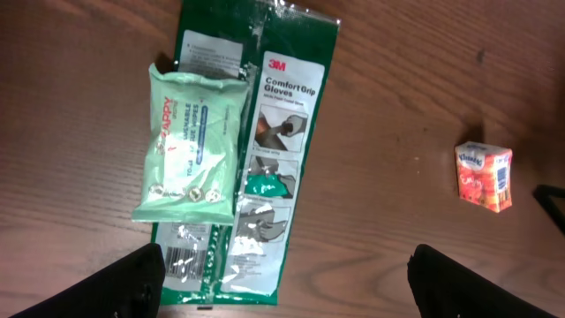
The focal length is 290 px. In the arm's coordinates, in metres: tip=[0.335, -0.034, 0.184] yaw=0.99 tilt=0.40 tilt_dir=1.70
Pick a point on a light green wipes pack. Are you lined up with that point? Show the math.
Light green wipes pack: at (197, 102)
Going straight down, the gripper lands at: (227, 163)
Error right in the picture ≈ -0.022 m
Error up in the picture ≈ 0.051 m
Picture right, in the arm's axes = (cos(yaw), sin(yaw)) = (cos(0.99), sin(0.99)) = (0.549, 0.836)
Picture up, in the arm's axes = (-sin(yaw), cos(yaw)) = (-0.836, 0.549)
Move = error right · picture right + error up · picture up = -0.022 · (0.549, 0.836) + 0.051 · (-0.836, 0.549) = (-0.055, 0.010) m
New position = tip + move = (0.335, -0.034) + (-0.055, 0.010) = (0.280, -0.024) m
Length of the move = √((-0.055)² + 0.010²) = 0.056 m
Lined up (within 0.02 m)? 0.056 ≥ 0.02, so no
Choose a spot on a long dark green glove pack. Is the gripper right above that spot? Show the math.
Long dark green glove pack: at (258, 41)
Going straight down, the gripper lands at: (227, 163)
Error right in the picture ≈ 0.032 m
Error up in the picture ≈ 0.103 m
Picture right, in the arm's axes = (cos(yaw), sin(yaw)) = (cos(0.99), sin(0.99)) = (0.549, 0.836)
Picture up, in the arm's axes = (-sin(yaw), cos(yaw)) = (-0.836, 0.549)
Move = error right · picture right + error up · picture up = 0.032 · (0.549, 0.836) + 0.103 · (-0.836, 0.549) = (-0.069, 0.083) m
New position = tip + move = (0.335, -0.034) + (-0.069, 0.083) = (0.266, 0.049) m
Length of the move = √((-0.069)² + 0.083²) = 0.108 m
Lined up (within 0.02 m)? 0.108 ≥ 0.02, so no
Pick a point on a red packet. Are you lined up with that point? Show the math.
Red packet: at (483, 160)
Going straight down, the gripper lands at: (227, 163)
Error right in the picture ≈ 0.281 m
Error up in the picture ≈ -0.011 m
Picture right, in the arm's axes = (cos(yaw), sin(yaw)) = (cos(0.99), sin(0.99)) = (0.549, 0.836)
Picture up, in the arm's axes = (-sin(yaw), cos(yaw)) = (-0.836, 0.549)
Move = error right · picture right + error up · picture up = 0.281 · (0.549, 0.836) + (-0.011) · (-0.836, 0.549) = (0.163, 0.229) m
New position = tip + move = (0.335, -0.034) + (0.163, 0.229) = (0.498, 0.195) m
Length of the move = √(0.163² + 0.229²) = 0.281 m
Lined up (within 0.02 m)? 0.281 ≥ 0.02, so no
